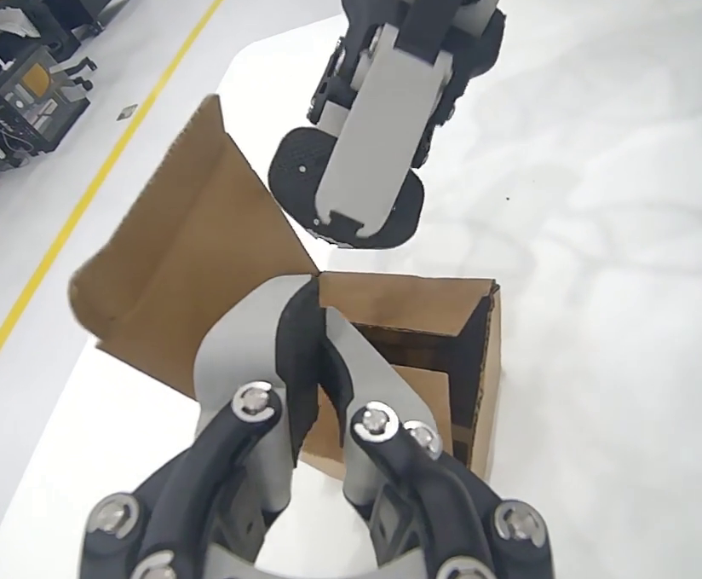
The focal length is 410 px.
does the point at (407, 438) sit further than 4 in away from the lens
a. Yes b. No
b. No
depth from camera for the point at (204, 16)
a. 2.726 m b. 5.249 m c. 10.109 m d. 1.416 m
a. 2.726 m
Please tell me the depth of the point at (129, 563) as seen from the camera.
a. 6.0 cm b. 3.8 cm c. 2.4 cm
a. 6.0 cm
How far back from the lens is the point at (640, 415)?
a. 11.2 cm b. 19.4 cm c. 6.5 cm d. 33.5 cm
b. 19.4 cm
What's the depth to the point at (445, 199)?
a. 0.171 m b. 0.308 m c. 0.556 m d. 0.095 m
b. 0.308 m
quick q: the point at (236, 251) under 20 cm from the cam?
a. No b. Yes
b. Yes
